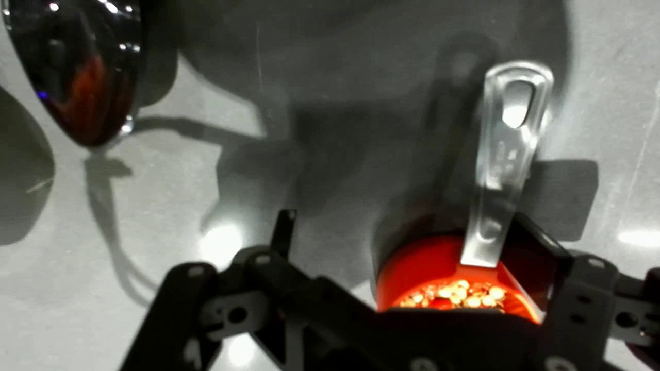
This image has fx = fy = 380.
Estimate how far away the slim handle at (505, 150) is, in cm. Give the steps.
Real span ≈ 7.8 cm
Opposite edges: (485, 266), (522, 61)
Span in the image = sqrt((522 - 485)^2 + (266 - 61)^2) = 208 px
Depth = focal length * real span / span in the image = 380 * 7.8 / 208 = 14.2 cm
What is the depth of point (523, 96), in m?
0.14
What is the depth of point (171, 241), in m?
0.18
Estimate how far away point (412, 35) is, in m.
0.14
